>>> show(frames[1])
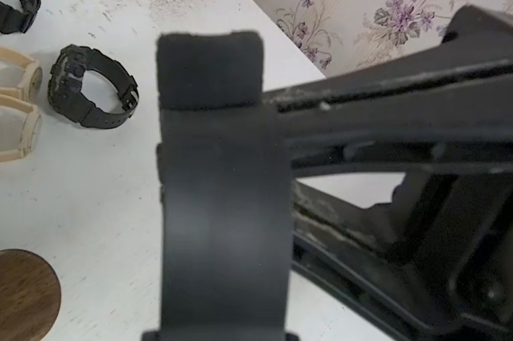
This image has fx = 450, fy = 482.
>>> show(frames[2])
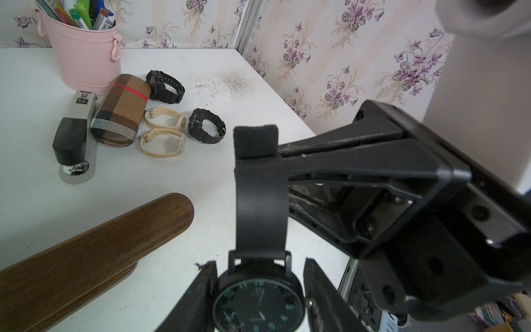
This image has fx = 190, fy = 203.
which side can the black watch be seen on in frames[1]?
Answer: left
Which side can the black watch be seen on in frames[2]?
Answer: left
